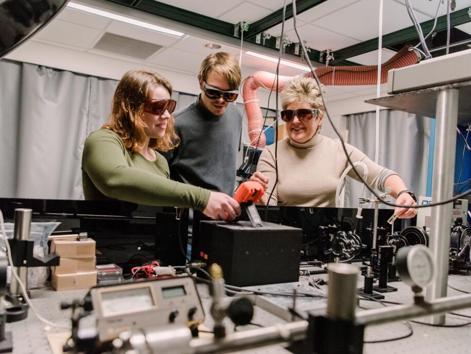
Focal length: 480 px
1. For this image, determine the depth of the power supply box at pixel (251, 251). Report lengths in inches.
48.5 in
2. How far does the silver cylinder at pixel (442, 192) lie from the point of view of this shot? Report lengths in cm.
112.3 cm
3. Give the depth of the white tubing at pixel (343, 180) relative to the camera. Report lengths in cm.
196.2 cm
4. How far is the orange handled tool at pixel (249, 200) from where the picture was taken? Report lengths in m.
1.303 m
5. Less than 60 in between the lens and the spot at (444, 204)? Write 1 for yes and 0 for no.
1
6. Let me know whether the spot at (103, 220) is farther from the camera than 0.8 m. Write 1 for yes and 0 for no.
1
